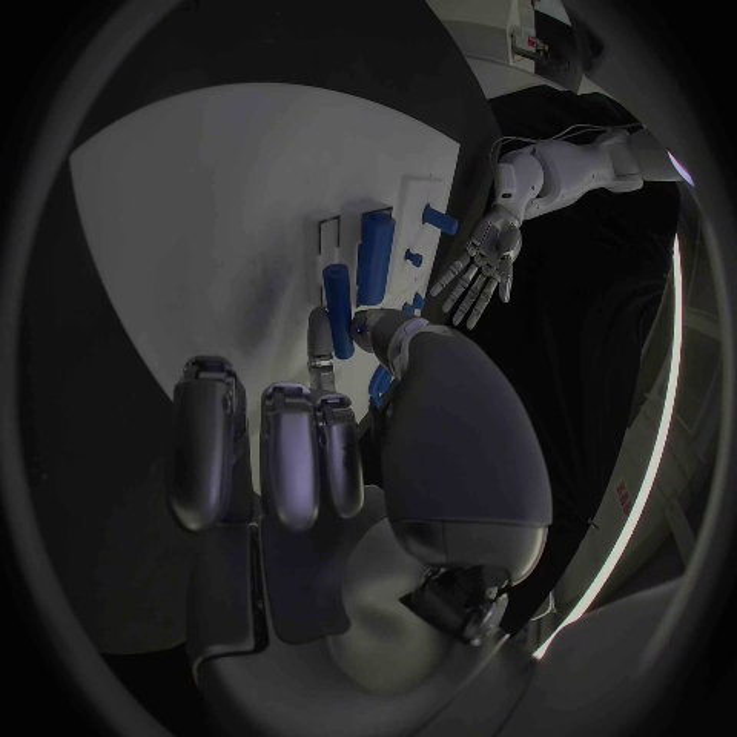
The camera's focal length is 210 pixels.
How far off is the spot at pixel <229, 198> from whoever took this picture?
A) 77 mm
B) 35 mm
A
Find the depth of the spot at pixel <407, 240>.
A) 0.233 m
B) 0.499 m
A
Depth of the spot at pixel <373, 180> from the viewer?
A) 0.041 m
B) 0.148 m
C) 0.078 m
B
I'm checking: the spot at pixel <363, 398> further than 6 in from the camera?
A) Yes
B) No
A
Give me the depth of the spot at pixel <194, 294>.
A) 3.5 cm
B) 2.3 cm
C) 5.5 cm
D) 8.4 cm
D
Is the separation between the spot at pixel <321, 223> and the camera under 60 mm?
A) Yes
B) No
B
